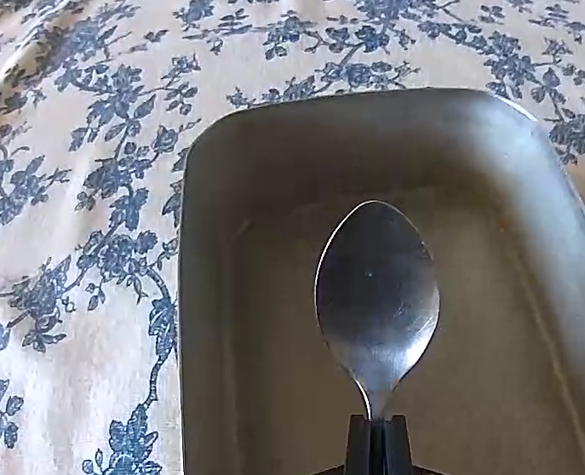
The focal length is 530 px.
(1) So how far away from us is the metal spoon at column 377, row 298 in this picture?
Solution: Estimated at 12.2 cm.
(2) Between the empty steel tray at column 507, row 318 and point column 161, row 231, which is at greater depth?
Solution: Point column 161, row 231 is the farther one.
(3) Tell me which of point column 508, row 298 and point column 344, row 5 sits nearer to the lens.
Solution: Point column 508, row 298.
